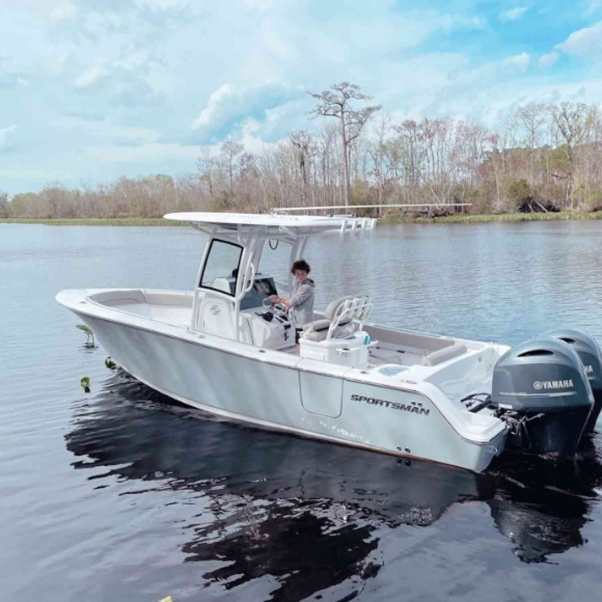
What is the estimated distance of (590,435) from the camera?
7.27 m

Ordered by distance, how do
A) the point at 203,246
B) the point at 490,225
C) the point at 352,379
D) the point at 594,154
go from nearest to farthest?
the point at 352,379
the point at 203,246
the point at 490,225
the point at 594,154

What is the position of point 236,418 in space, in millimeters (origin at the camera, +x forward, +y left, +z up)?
(7918, 818, -1506)

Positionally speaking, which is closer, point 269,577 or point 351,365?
point 269,577

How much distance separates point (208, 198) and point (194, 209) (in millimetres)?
2806

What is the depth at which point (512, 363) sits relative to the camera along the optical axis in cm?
600

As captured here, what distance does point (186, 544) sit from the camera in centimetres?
541

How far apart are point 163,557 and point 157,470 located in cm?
179

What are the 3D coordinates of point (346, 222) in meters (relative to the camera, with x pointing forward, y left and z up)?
(7.12, -0.53, 0.90)

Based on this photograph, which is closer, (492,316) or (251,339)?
(251,339)

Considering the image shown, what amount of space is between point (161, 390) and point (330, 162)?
64878 mm

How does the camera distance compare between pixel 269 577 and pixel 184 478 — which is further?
pixel 184 478

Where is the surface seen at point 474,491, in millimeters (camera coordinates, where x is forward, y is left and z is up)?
(6102, -1706, -1876)

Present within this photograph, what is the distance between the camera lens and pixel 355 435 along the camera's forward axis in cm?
671

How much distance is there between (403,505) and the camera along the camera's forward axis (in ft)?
19.4

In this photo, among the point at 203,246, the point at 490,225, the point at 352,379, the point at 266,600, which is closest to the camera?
the point at 266,600

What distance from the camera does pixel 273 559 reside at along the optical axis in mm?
5062

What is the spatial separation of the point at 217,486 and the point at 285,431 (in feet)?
4.11

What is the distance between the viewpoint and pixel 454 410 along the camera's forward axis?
19.6 ft

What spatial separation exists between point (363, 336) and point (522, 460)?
7.24 feet

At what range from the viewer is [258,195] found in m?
68.6

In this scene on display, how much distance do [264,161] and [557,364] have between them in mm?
66576

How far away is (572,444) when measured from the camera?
19.2ft
